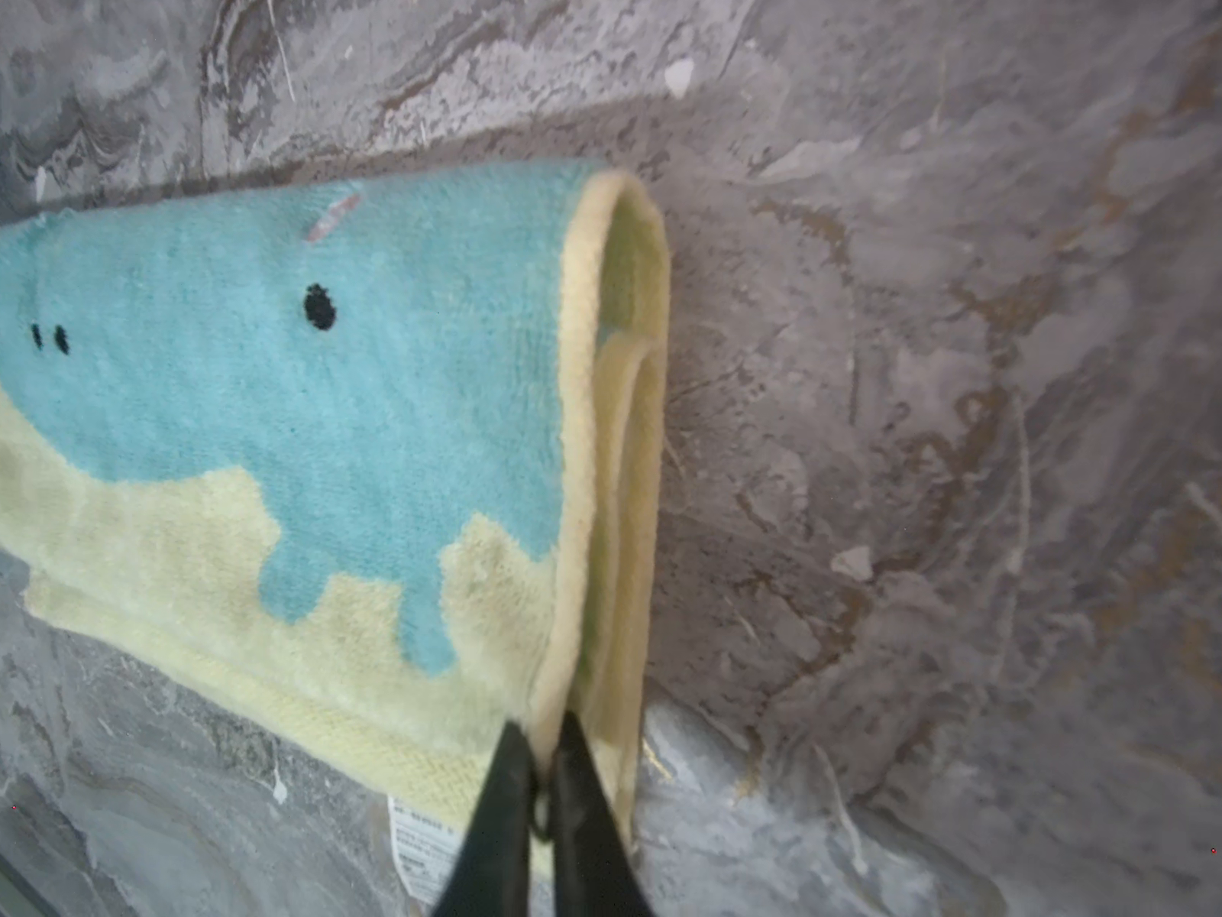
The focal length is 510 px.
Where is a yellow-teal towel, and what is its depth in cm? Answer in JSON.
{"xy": [302, 412], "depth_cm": 11.3}
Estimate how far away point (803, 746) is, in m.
0.096
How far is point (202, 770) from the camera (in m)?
0.188
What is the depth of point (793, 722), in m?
0.096
